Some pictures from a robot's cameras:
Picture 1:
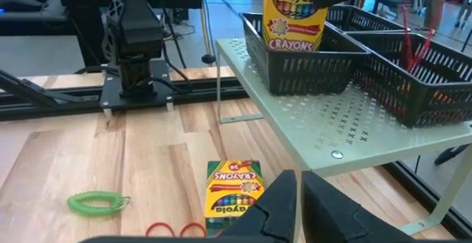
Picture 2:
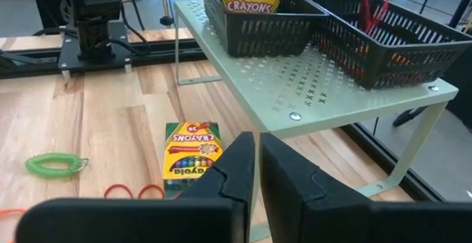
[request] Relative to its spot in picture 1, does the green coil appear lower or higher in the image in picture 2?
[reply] higher
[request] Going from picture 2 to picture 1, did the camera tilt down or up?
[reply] up
